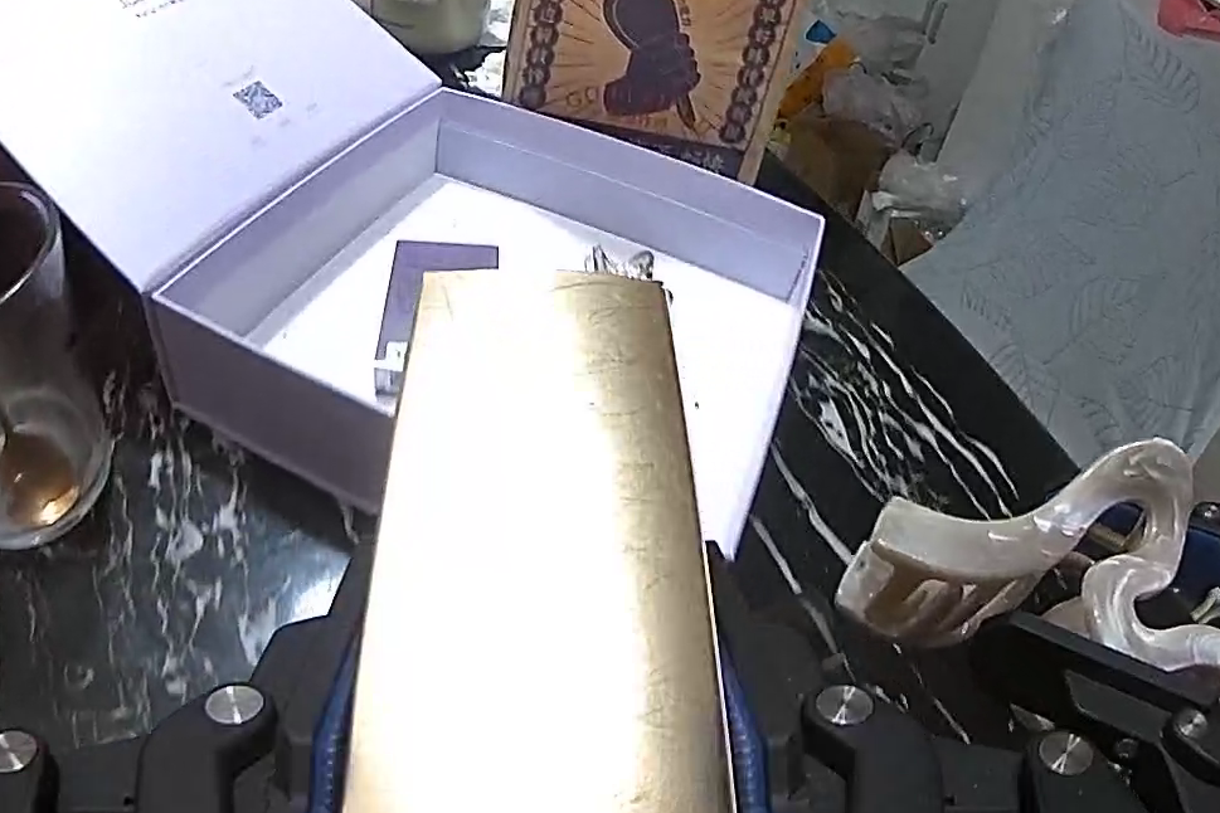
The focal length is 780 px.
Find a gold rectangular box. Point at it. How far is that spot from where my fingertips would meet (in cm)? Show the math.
Where the fingertips would meet: pixel (530, 559), depth ≈ 13.1 cm
Gold rectangular box: pixel (536, 706), depth ≈ 8.1 cm
Ahead = object depth - fingertip depth = 8.1 - 13.1 = -5.0 cm
Right of the fingertips ≈ 0.1 cm
Down from the fingertips ≈ 0.5 cm
Distance = sqrt(ahead^2 + right^2 + down^2) = sqrt((-5.0)^2 + 0.1^2 + 0.5^2) = 5.0 cm
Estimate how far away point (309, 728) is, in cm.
7.6
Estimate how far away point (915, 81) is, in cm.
196.5
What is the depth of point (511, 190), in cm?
42.9
